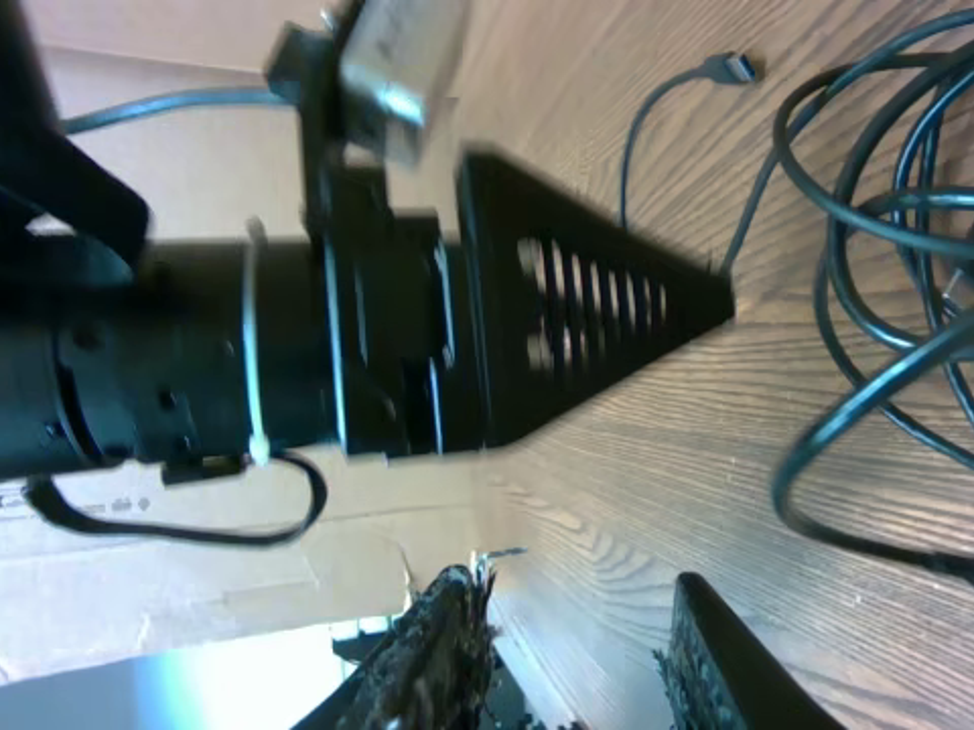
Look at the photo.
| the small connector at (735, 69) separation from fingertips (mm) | 303 |
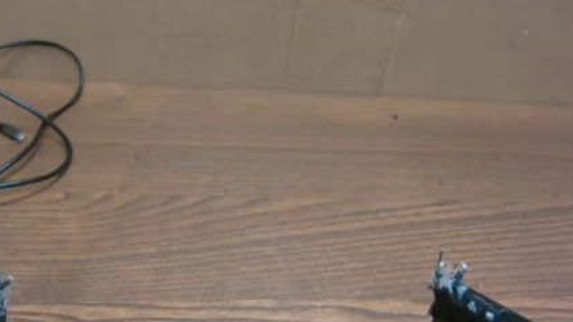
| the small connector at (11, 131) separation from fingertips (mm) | 439 |
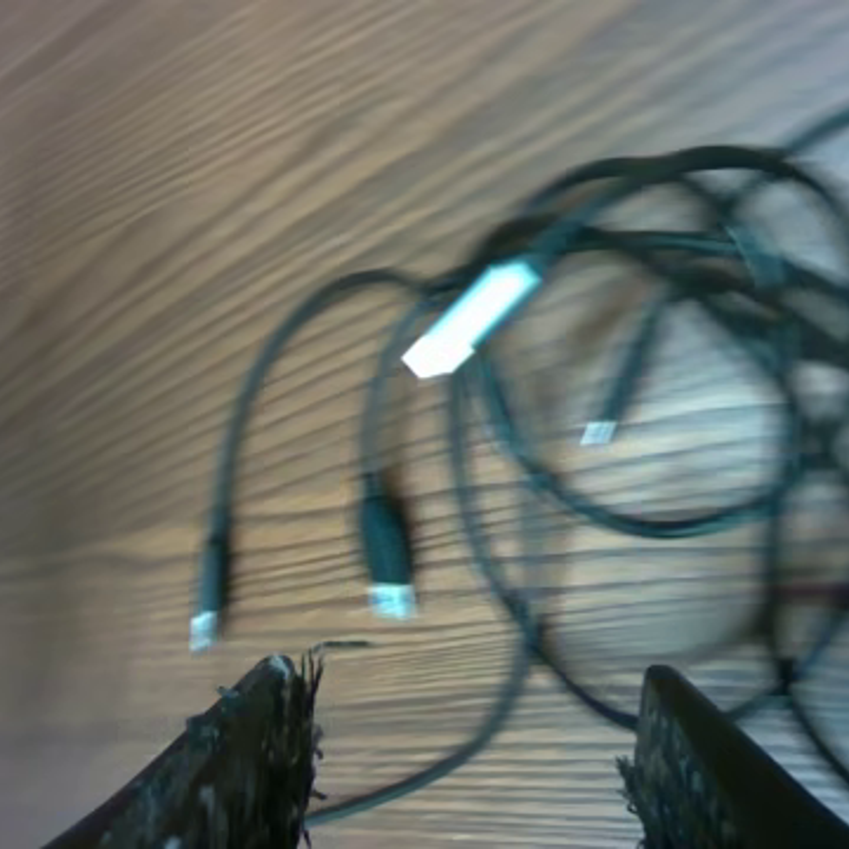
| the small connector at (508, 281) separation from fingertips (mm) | 90 |
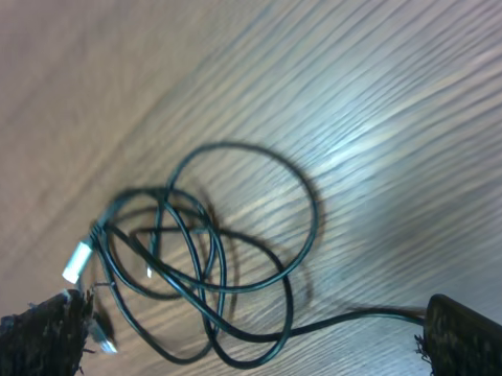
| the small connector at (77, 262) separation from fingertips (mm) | 187 |
